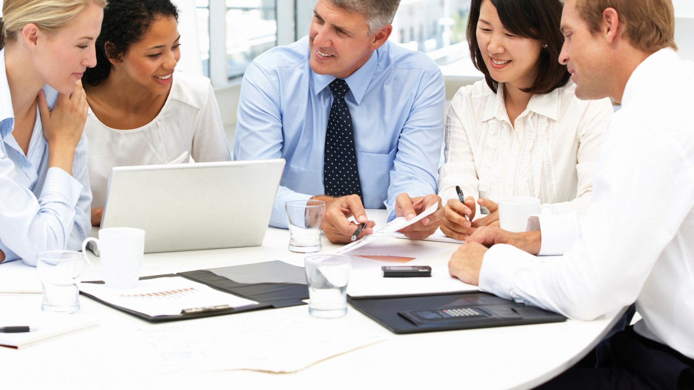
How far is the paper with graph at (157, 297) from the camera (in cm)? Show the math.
Edge pixels: (79, 285), (258, 305)
Physical span across the view ≈ 30.9 cm
Span in the image = √((258 − 79)² + (305 − 285)²) = 180 px
Focal length ≈ 2070 px
Depth = focal length × physical span ÷ span in the image = 2070 × 30.9 ÷ 180 = 355.4 cm
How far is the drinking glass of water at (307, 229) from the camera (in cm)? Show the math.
Edge pixels: (305, 200), (305, 252)
Physical span across the view ≈ 9.7 cm
Span in the image = 252 − 200 = 52 px
Depth = focal length × physical span ÷ span in the image = 2070 × 9.7 ÷ 52 = 386.1 cm
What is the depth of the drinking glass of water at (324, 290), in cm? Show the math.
Edge pixels: (327, 255), (327, 318)
Physical span across the view ≈ 10.5 cm
Span in the image = 318 − 255 = 63 px
Depth = focal length × physical span ÷ span in the image = 2070 × 10.5 ÷ 63 = 345.0 cm
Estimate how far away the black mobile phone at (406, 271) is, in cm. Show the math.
Edge pixels: (383, 271), (431, 271)
Physical span across the view ≈ 8.6 cm
Span in the image = 431 − 383 = 48 px
Depth = focal length × physical span ÷ span in the image = 2070 × 8.6 ÷ 48 = 370.9 cm
